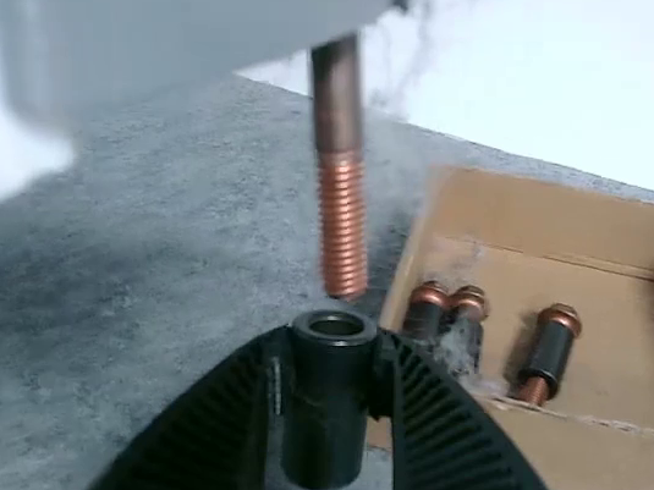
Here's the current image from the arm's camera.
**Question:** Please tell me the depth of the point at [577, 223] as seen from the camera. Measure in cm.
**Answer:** Around 30.1 cm.

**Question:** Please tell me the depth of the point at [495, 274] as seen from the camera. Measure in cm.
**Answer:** Approximately 30.7 cm.

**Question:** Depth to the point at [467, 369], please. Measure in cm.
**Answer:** Estimated at 23.2 cm.

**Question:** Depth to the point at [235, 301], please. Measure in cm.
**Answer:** 28.0 cm or so.

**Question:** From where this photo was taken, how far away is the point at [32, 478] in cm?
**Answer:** Somewhere near 20.1 cm.

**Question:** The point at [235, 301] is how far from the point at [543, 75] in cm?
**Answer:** They're about 28.5 cm apart.

